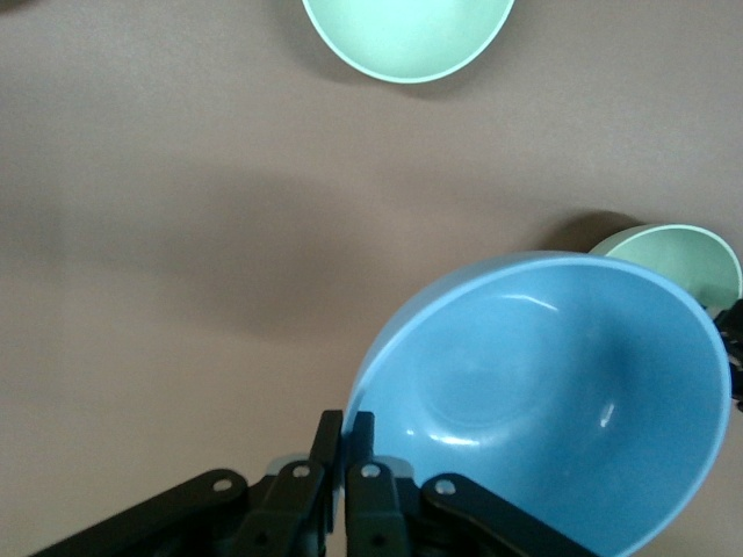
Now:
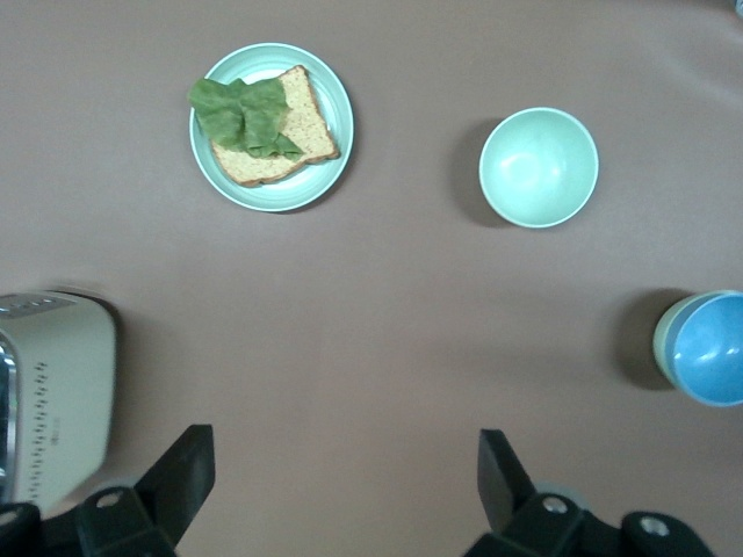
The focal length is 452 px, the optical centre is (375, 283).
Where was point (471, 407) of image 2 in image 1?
[301, 362]
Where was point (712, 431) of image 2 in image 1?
hidden
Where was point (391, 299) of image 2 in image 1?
[172, 194]
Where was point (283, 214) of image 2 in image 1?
out of view
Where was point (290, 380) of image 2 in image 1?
[20, 308]
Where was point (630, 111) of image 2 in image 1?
out of view
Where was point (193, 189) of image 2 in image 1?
out of view
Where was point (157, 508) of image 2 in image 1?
on the gripper
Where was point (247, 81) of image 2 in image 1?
out of view
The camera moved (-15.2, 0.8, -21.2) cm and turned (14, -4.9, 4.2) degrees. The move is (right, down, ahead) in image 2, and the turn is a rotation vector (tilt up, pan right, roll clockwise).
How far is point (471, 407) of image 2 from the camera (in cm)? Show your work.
Same point in image 1: (301, 362)
Lens distortion: small
Without the rotation = (301, 362) rotated by (-14, 4.9, -4.2) degrees = (347, 486)
Shift in x = 347 - 471 = -124 px
Pixels from centre = 347 - 375 = -28 px
Depth = (focal length * move right - pixels from centre * move ahead) / shift = (452 * (-15.2) - (-28) * (-21.2)) / (-124) = (-6870.4 - 593.6) / (-124) = -7464 / (-124) = 60.2 cm
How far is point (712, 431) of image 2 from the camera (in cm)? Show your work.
Same point in image 1: hidden, so can't triangulate
Estimated depth ≈ 59.2 cm
